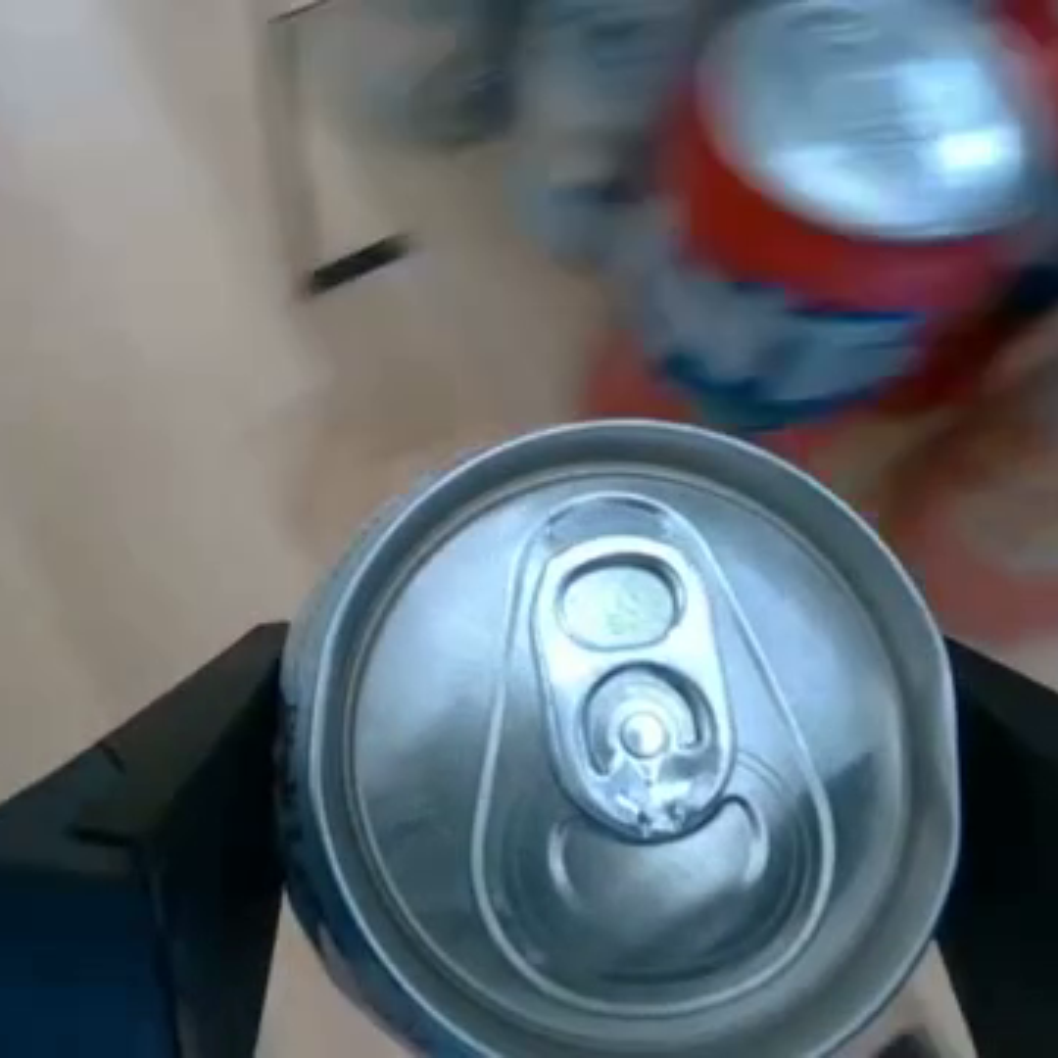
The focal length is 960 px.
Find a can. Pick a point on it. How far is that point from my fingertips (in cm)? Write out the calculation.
Where the fingertips would meet: pixel (596, 691), depth ≈ 10.9 cm
Can: pixel (624, 768), depth ≈ 8.3 cm
Ahead = object depth − fingertip depth = 8.3 − 10.9 = -2.6 cm
Right of the fingertips ≈ 0.0 cm
Down from the fingertips ≈ 0.2 cm
Distance = √(ahead² + right² + down²) = √((-2.6)² + 0.0² + 0.2²) = 2.6 cm
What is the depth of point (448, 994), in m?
0.078
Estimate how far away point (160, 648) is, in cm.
37.4
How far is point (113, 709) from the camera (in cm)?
36.4
